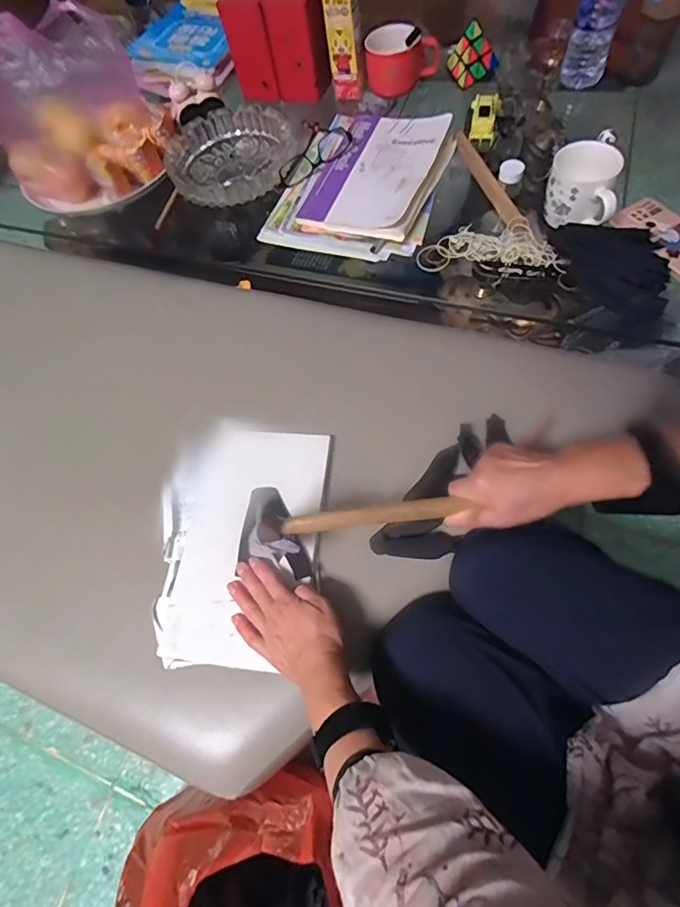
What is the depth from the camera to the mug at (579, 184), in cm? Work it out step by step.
Edge pixels: (584, 140), (584, 224)
Real size across the view ≈ 11.6 cm
Size in the image = 224 − 140 = 84 px
Focal length ≈ 460 px
Distance = focal length × real size / size in the image = 460 × 11.6 / 84 = 63.5 cm
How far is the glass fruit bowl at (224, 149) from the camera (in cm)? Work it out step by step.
Edge pixels: (165, 153), (299, 153)
Real size across the view ≈ 23.5 cm
Size in the image = 299 − 165 = 134 px
Distance = focal length × real size / size in the image = 460 × 23.5 / 134 = 80.7 cm
